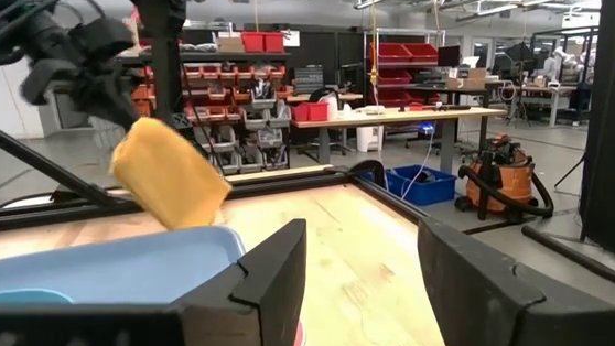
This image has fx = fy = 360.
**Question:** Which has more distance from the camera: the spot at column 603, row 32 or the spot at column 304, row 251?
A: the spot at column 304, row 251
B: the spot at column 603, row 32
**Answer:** B

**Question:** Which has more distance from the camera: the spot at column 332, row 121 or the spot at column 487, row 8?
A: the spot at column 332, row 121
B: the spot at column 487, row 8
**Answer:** B

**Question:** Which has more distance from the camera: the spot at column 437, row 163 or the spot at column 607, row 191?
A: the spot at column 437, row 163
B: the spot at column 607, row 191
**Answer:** A

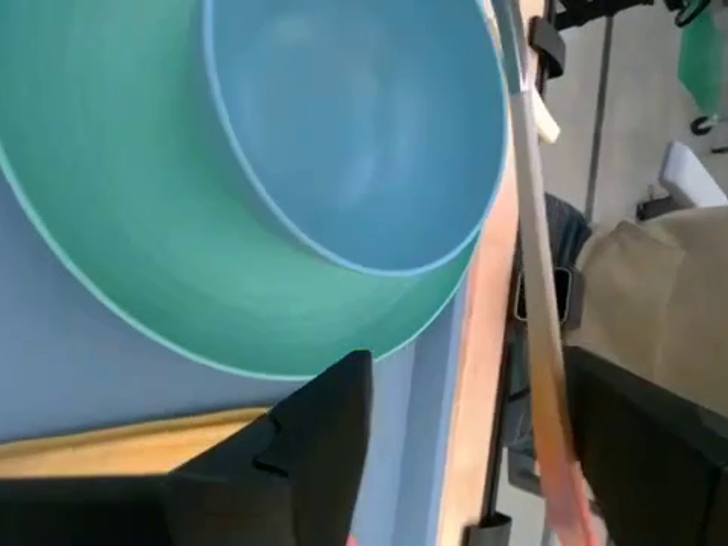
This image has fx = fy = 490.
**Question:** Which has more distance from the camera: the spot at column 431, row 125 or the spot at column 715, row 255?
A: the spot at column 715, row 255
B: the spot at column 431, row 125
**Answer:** A

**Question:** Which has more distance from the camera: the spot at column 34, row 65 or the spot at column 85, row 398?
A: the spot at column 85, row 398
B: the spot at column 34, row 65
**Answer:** A

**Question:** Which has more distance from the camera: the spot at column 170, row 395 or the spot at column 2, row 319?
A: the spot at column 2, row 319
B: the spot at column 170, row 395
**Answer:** B

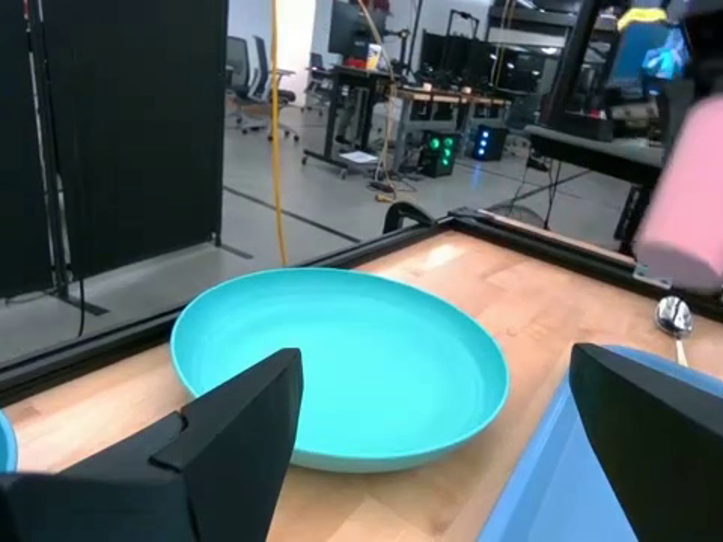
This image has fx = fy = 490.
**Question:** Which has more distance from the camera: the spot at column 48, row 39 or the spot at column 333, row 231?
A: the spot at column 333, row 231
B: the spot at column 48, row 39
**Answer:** A

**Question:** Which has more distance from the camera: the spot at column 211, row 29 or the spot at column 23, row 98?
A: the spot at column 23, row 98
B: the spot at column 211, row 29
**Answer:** B

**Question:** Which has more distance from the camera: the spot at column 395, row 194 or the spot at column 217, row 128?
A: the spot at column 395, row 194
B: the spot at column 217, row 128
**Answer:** A

